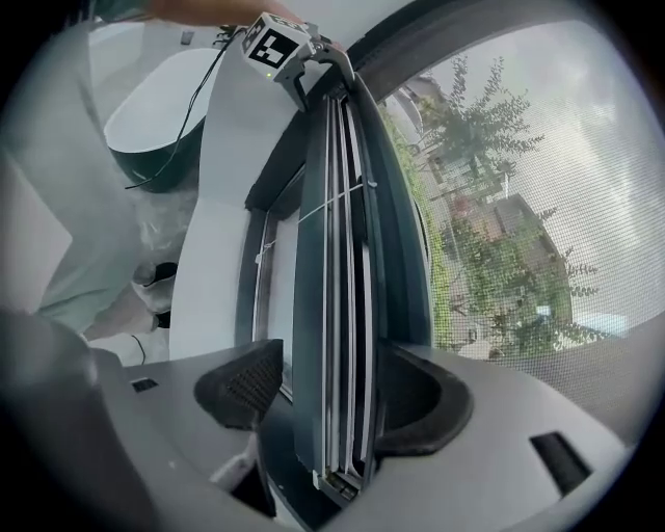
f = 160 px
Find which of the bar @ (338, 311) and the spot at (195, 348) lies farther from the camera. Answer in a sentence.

The spot at (195, 348) is more distant.

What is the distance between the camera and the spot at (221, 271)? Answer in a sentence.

The depth is 25.2 in.

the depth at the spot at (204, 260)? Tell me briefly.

Somewhere near 23.5 in.

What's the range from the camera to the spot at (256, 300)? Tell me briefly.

About 26.6 in.

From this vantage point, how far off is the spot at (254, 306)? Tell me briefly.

Estimated at 26.6 in.

